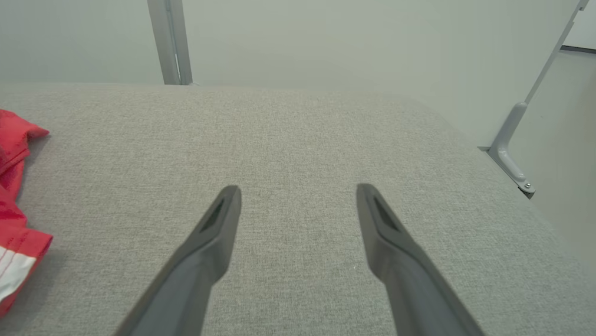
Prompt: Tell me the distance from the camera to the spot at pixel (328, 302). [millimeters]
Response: The spot at pixel (328, 302) sits about 192 mm away.

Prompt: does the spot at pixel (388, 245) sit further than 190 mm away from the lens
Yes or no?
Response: No.

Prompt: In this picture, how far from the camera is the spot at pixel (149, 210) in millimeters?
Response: I'd estimate 230 mm.

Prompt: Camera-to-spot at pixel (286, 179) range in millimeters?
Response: That's 279 mm.

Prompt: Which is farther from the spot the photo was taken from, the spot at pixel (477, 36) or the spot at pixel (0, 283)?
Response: It would be the spot at pixel (477, 36).

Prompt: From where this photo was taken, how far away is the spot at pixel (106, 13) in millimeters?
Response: 607 mm or so.

